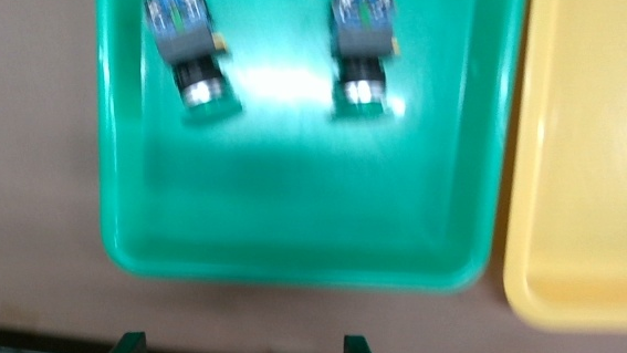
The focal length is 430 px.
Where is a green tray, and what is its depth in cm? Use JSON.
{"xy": [284, 193], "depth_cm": 29.2}
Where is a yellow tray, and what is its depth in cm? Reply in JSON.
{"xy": [566, 242], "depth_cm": 29.6}
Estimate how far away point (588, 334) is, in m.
0.31
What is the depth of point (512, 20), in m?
0.25
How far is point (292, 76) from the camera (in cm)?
28.0
